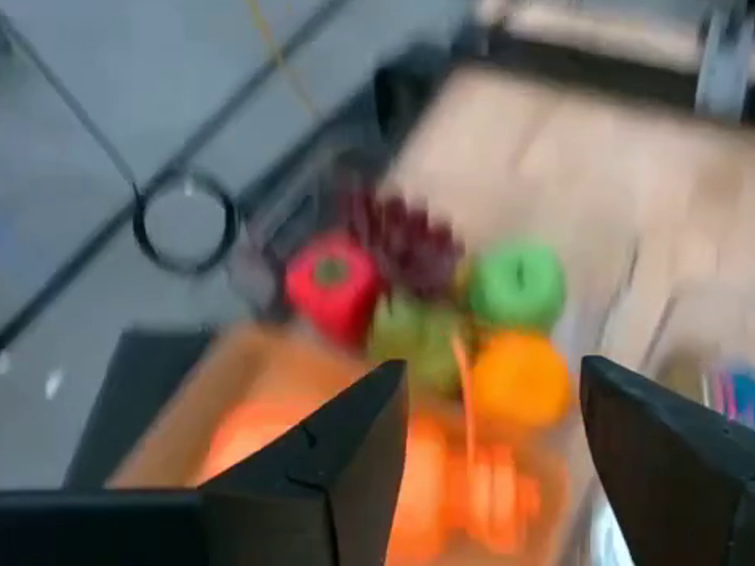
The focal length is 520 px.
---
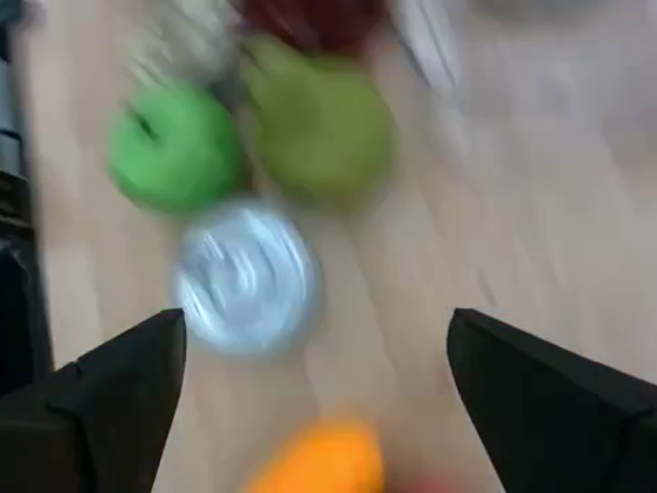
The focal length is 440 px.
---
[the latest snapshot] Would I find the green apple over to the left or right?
Left.
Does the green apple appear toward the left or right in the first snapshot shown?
Right.
